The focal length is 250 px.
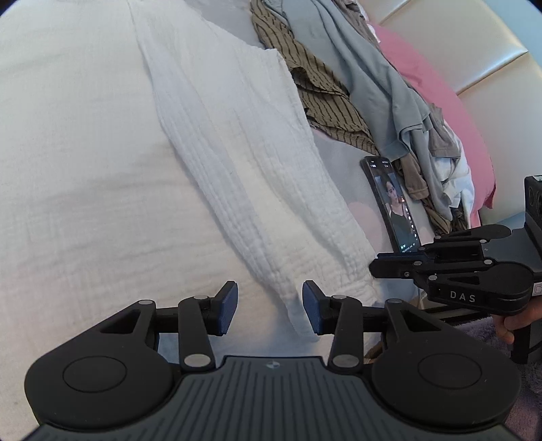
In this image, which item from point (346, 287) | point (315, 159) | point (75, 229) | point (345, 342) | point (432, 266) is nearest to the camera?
point (345, 342)

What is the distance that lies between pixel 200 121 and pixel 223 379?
0.612ft

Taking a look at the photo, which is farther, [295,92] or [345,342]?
[295,92]

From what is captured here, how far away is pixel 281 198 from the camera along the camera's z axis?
0.691ft

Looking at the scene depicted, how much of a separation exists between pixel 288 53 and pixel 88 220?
1.052ft

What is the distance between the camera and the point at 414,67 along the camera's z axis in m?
0.506

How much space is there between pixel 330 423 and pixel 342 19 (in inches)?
20.80

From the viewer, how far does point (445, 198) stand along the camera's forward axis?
1.204ft

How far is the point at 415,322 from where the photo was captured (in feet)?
0.263

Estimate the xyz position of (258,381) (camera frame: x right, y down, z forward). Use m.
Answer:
(-0.003, 0.037, 0.053)

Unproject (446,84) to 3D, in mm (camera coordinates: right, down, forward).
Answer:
(535, -434, 548)

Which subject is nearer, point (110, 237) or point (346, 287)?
point (110, 237)

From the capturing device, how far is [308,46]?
1.081ft

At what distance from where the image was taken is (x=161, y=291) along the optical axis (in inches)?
5.71

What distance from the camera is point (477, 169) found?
49.0 centimetres

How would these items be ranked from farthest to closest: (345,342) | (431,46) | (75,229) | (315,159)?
(431,46) → (315,159) → (75,229) → (345,342)

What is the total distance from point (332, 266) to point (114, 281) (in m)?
0.169

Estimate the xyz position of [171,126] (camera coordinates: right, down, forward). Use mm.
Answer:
(-80, -80, 181)

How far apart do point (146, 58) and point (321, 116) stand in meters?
0.217

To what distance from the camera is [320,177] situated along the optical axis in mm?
236

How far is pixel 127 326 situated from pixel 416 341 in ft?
0.328

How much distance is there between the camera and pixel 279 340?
0.177m

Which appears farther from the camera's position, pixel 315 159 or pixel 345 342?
pixel 315 159
